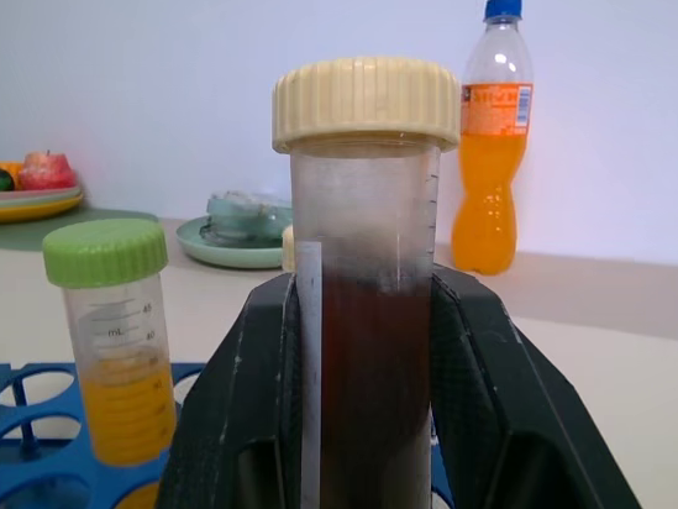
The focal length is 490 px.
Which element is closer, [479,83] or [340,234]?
[340,234]

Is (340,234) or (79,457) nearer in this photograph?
(340,234)

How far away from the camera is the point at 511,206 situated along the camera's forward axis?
470 mm

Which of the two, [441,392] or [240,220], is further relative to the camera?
[240,220]

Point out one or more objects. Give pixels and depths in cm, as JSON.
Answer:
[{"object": "cream screw cap", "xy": [367, 106], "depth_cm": 7.3}]

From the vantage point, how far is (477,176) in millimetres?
457

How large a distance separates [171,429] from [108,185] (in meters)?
0.666

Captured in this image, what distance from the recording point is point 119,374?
0.140 metres

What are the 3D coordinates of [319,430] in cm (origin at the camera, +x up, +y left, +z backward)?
(-3.0, 0.3, -8.3)

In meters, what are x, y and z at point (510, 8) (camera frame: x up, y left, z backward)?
(0.210, -0.146, -0.422)

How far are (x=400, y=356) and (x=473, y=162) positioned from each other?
0.402 m

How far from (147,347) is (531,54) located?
18.85 inches

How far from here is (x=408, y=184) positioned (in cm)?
8.0

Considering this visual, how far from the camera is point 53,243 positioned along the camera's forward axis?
0.131 metres

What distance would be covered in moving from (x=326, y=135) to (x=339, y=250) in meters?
0.018

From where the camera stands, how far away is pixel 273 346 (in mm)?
70

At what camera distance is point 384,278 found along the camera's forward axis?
8.0 centimetres

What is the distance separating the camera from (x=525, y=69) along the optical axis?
0.434 meters
